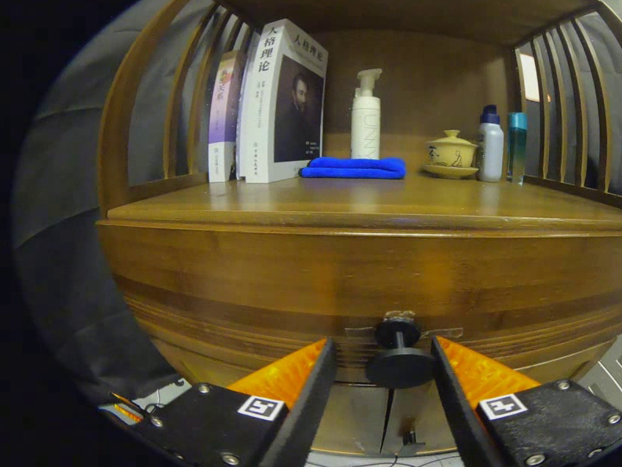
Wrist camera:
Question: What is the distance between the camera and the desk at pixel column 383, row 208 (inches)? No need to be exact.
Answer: about 6 inches

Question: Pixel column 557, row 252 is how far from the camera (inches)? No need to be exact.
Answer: about 4 inches

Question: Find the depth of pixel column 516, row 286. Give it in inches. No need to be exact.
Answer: about 4 inches

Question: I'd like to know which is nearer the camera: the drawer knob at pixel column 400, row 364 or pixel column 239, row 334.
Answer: the drawer knob at pixel column 400, row 364

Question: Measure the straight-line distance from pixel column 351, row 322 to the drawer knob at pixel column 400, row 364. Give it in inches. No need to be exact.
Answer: about 2 inches

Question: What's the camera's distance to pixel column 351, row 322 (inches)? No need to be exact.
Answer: about 6 inches

